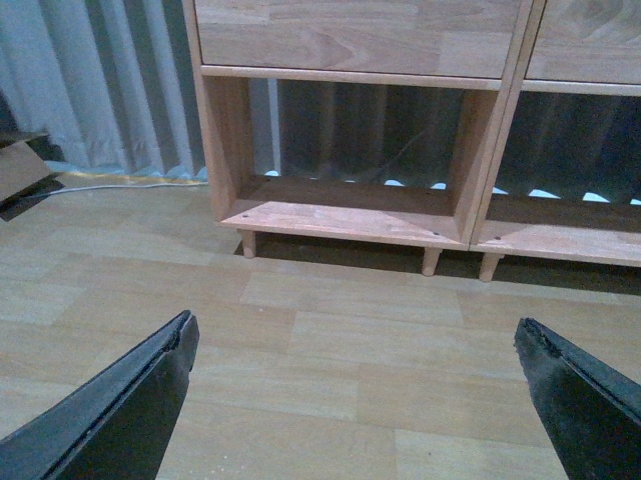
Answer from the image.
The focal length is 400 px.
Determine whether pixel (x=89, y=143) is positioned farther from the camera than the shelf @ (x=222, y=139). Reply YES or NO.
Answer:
YES.
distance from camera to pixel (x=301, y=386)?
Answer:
0.703 meters.
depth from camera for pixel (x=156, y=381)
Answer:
0.080 meters.
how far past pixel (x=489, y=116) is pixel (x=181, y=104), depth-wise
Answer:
0.453 meters.
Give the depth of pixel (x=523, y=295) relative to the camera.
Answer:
0.920 meters.
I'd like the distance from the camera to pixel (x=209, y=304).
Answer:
0.886 meters.
